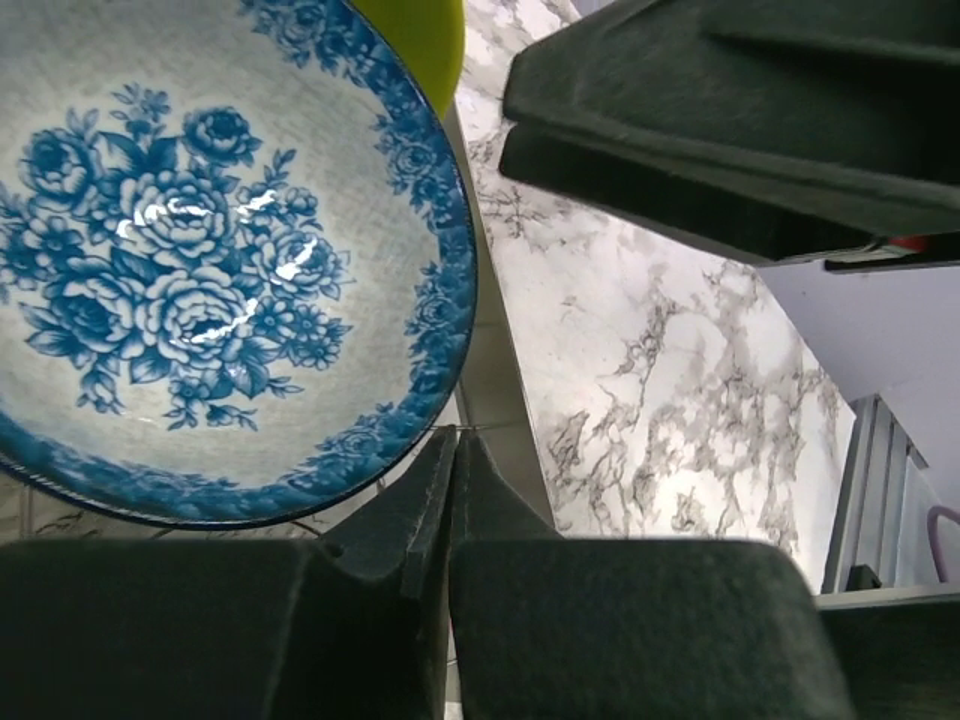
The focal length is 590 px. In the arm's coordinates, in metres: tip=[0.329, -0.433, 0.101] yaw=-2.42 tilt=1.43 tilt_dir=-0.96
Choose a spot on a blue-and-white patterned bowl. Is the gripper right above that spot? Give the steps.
Blue-and-white patterned bowl: pixel (237, 263)
Going straight down, the gripper lands at: (327, 515)
Gap right in the image: about -0.058 m
Gap up in the image: about 0.043 m
Image right, in the arm's axes = (cos(yaw), sin(yaw)) = (cos(-2.42), sin(-2.42)) = (-0.751, -0.661)
Image up, in the arm's axes = (-sin(yaw), cos(yaw)) = (0.661, -0.751)
Move = gap right * image right + gap up * image up = -0.058 * (-0.751, -0.661) + 0.043 * (0.661, -0.751) = (0.072, 0.006) m
New position = tip + move = (0.329, -0.433) + (0.072, 0.006) = (0.401, -0.427) m
Length of the move = sqrt(0.072^2 + 0.006^2) = 0.072 m
Lined up (within 0.02 m)? 0.072 >= 0.02, so no
